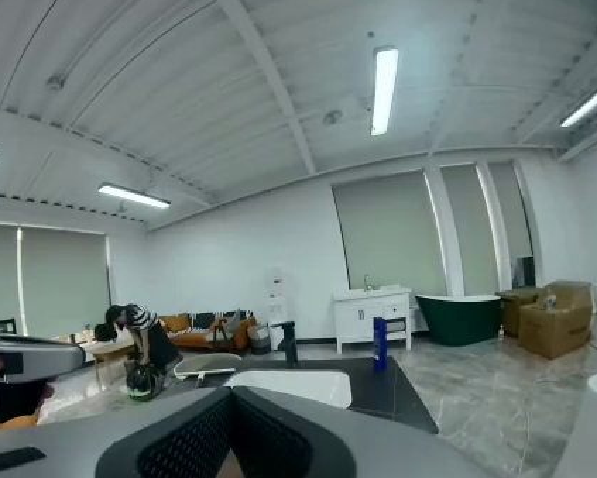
how far away is pixel 126,137 from pixel 134,127
[1] 0.09 meters
[2] 0.12 meters
[3] 0.18 meters
Answer: 3
Verify: pixel 126,137 has smaller depth from the camera than pixel 85,340.
[1] No
[2] Yes
Answer: 2
Which is at less depth: pixel 134,127 or pixel 78,210?
[1] pixel 134,127
[2] pixel 78,210
Answer: 1
What depth would a depth sensor at the camera report for pixel 187,344?
[1] 1.44 meters
[2] 0.74 meters
[3] 2.78 meters
Answer: 3
How far off is pixel 187,344 from pixel 117,231?
[1] 0.90 meters
[2] 1.54 meters
[3] 4.50 meters
[4] 2.63 meters
Answer: 4
